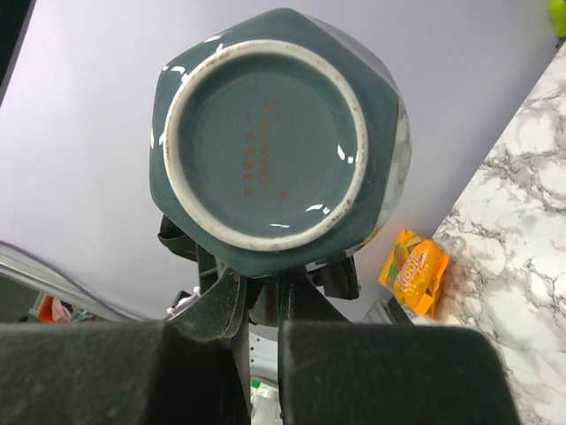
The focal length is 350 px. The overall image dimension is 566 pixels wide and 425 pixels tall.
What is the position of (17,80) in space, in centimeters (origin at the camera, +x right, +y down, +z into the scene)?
(-51.1, -25.6, 65.4)

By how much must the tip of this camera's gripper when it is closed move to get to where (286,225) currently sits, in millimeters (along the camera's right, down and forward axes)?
(6, -17, -65)

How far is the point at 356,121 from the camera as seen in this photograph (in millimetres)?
77

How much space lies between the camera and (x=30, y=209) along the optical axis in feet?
2.381

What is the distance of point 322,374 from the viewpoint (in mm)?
31

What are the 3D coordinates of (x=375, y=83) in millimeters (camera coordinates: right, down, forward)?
(21, -30, 80)

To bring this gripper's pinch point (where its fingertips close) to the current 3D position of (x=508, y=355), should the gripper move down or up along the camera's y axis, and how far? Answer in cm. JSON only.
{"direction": "down", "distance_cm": 17.7}

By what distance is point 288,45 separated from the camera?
0.074m

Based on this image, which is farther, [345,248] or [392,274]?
[392,274]

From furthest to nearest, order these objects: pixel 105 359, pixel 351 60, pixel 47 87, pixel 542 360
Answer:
1. pixel 47 87
2. pixel 542 360
3. pixel 351 60
4. pixel 105 359

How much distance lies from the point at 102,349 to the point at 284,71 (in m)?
0.066

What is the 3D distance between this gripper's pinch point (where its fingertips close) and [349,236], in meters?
0.068

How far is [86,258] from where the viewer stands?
764mm

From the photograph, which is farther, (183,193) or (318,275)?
(318,275)

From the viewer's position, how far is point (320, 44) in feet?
0.256

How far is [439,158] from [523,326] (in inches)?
15.42

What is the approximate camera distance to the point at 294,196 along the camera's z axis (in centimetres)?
8.5

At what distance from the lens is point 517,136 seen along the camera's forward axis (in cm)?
66.3

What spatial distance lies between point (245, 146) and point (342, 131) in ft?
0.076

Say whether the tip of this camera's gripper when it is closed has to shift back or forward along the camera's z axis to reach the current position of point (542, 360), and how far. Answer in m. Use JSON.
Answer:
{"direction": "forward", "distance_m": 0.287}

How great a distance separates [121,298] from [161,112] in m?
0.824

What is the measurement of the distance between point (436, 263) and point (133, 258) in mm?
632

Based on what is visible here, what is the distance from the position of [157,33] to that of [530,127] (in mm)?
721

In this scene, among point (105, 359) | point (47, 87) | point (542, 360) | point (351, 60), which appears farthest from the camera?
point (47, 87)

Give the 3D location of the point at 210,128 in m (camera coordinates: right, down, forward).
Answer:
(-0.018, -0.020, 0.083)

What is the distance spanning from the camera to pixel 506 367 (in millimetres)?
472
